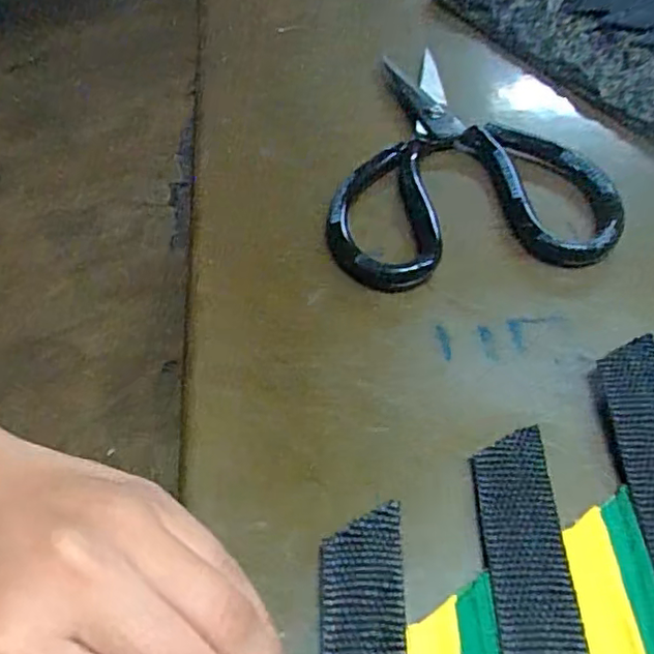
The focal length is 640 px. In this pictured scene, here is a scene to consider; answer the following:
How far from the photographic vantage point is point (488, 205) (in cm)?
30.8

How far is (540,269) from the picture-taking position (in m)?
0.284

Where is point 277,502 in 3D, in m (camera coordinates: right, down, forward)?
(-0.017, 0.061, 0.223)

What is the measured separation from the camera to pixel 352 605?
199 mm

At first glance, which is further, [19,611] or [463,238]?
[463,238]

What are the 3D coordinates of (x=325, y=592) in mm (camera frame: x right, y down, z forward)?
(0, 83, 202)

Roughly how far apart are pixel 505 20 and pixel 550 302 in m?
0.218

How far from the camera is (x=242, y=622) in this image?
0.541 ft

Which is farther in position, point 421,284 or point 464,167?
point 464,167

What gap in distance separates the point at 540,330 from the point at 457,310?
35 millimetres

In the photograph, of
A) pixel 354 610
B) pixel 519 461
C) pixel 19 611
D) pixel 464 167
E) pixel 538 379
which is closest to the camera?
pixel 19 611

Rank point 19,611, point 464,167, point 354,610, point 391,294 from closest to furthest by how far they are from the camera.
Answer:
point 19,611 < point 354,610 < point 391,294 < point 464,167

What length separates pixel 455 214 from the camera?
12.16 inches

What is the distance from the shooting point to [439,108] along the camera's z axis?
1.157ft

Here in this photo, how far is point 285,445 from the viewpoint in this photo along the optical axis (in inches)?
9.30

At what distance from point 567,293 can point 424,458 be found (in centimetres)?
10.1

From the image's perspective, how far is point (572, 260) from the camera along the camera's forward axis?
0.931 feet

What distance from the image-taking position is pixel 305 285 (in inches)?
11.19

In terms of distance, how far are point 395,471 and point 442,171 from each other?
0.550 feet

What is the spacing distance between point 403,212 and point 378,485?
0.474ft

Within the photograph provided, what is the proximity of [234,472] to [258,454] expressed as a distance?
0.011 m

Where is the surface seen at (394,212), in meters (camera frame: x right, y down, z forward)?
(0.033, -0.056, 0.316)
